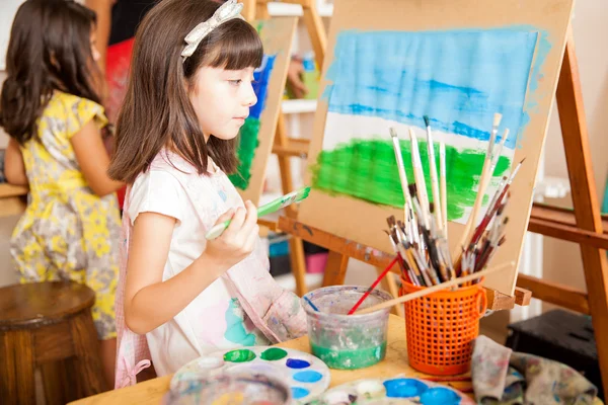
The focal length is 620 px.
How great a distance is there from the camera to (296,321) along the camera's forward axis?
1266 millimetres

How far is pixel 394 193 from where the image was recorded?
1.50m

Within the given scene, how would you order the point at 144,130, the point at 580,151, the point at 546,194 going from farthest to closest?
the point at 546,194 > the point at 580,151 > the point at 144,130

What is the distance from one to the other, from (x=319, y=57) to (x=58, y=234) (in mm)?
1071

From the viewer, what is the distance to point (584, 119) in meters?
1.38

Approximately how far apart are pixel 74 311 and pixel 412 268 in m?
1.22

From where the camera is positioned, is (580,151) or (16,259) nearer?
(580,151)

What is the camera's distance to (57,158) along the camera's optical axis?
210 centimetres

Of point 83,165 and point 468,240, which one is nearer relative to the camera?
point 468,240

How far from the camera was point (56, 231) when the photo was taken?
2133mm

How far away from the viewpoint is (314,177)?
173cm

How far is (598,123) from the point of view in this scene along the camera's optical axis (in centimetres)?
235

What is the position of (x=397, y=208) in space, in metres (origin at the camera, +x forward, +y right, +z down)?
(1.49, 0.22, 0.01)

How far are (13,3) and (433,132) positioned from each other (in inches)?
75.4

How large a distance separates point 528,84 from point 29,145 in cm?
161

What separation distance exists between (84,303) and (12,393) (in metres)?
0.31

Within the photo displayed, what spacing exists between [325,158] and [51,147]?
3.24 ft

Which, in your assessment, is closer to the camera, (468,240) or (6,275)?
(468,240)

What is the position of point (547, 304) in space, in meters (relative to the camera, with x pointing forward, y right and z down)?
(2.58, 1.01, 0.42)

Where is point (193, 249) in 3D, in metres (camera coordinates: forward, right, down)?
(1.18, -0.21, 0.09)

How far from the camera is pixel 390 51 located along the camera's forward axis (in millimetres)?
1559

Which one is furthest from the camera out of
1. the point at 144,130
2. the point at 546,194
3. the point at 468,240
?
the point at 546,194

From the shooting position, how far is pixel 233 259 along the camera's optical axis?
950 millimetres
